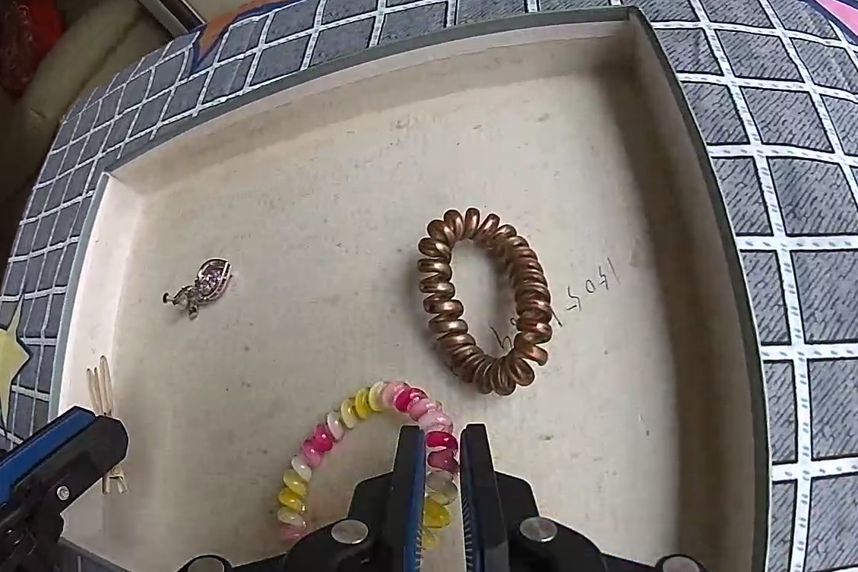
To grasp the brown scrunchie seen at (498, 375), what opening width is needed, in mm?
38

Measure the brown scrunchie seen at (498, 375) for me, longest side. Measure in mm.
60

